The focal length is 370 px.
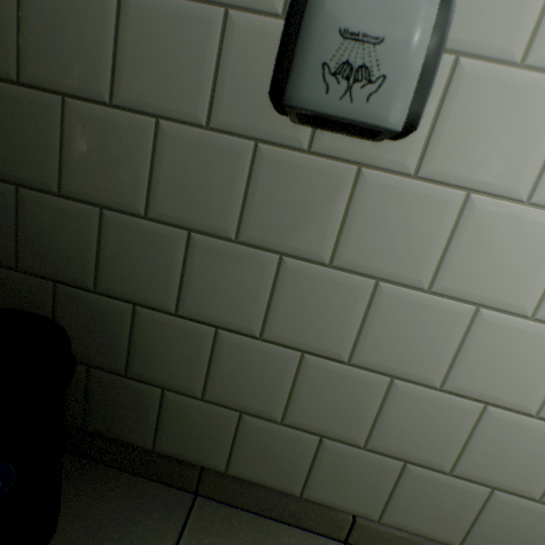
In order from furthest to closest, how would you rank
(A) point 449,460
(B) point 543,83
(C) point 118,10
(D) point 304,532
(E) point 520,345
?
(D) point 304,532, (A) point 449,460, (E) point 520,345, (C) point 118,10, (B) point 543,83

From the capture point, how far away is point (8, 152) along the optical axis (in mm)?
972

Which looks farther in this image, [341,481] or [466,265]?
[341,481]

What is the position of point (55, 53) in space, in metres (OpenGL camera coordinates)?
(-0.53, 0.53, -0.90)

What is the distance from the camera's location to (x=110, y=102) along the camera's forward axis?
0.91m

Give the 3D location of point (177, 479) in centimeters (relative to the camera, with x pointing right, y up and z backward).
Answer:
(-32, -68, -115)

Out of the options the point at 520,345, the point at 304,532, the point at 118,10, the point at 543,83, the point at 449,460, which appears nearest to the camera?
the point at 543,83

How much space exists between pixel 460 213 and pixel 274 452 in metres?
0.84

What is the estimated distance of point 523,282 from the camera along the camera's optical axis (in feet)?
2.96

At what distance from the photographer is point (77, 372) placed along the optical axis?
44.1 inches

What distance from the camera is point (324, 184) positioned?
0.90 m

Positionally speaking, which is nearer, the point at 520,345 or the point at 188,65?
the point at 188,65

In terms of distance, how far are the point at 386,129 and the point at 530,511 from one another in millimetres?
1146

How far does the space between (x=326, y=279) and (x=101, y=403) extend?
823 millimetres

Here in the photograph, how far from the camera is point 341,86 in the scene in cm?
64

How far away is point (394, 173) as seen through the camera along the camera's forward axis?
0.88 meters

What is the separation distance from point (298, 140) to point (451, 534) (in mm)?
1225

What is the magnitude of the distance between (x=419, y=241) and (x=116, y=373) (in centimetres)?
94

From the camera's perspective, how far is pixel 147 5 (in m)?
0.85

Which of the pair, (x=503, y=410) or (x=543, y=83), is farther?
(x=503, y=410)

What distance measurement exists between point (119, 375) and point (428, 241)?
0.96 m

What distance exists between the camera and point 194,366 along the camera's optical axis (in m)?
1.06

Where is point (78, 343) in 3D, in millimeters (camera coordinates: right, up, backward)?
(-602, -222, -1094)
